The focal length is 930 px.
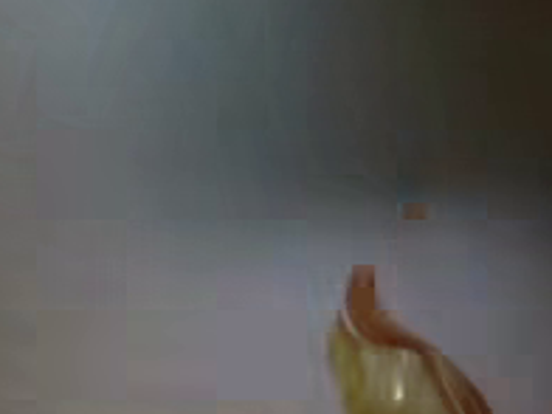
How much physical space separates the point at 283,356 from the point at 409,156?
48 mm

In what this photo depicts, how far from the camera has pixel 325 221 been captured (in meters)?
0.173

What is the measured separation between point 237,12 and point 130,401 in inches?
3.21

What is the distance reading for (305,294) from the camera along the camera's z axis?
178mm

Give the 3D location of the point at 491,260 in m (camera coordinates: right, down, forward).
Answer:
(0.041, 0.010, 0.172)

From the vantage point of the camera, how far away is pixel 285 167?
0.170m

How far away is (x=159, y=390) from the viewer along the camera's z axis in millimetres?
189

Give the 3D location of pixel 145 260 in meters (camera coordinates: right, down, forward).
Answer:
(-0.024, 0.010, 0.180)

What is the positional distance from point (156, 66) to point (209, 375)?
0.062 meters

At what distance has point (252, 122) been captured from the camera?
0.168 m

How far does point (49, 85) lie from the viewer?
0.171m

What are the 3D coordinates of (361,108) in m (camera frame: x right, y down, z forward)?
(0.016, -0.018, 0.165)

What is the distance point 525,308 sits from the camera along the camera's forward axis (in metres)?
0.174

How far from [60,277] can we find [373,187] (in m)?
0.063

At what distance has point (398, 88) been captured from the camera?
16.3 cm

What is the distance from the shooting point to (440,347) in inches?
7.03
